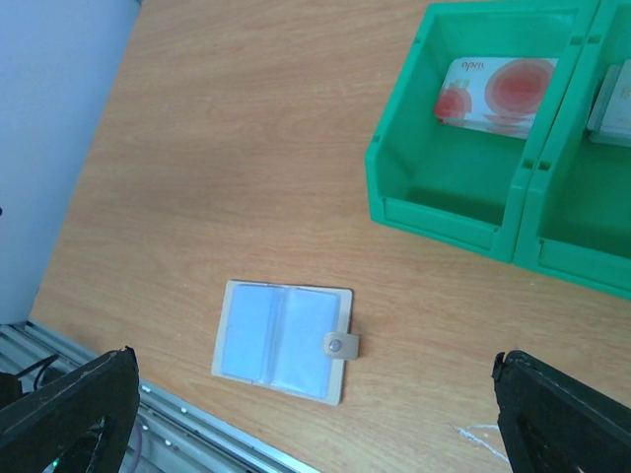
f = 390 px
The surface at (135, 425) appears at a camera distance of 18 inches.
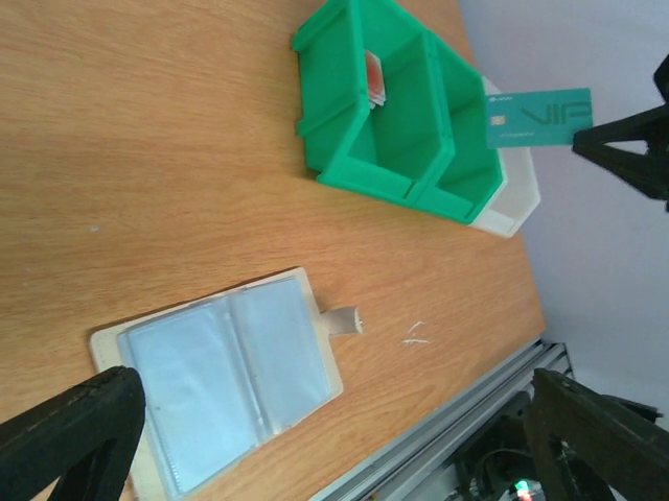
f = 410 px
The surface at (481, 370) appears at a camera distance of 19 inches.
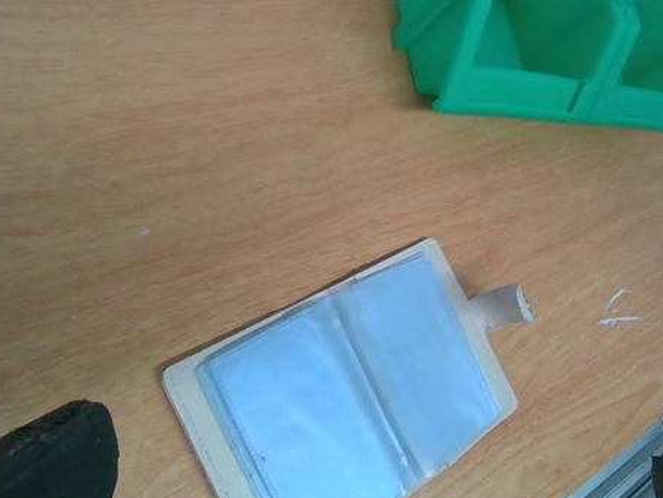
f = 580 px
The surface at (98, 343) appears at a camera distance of 9 inches.
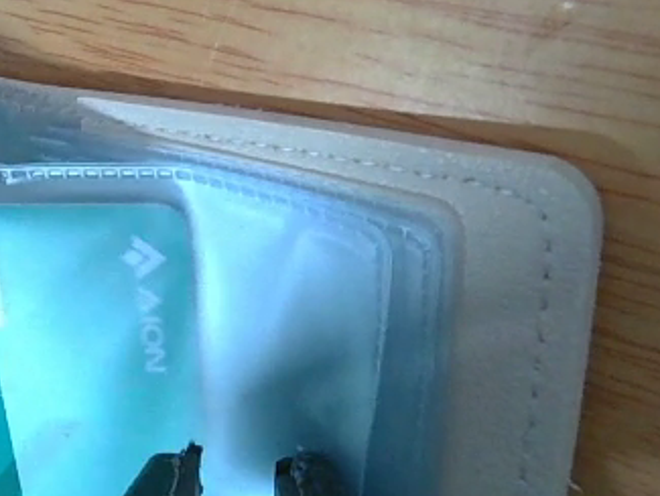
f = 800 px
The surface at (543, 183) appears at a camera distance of 3 inches.
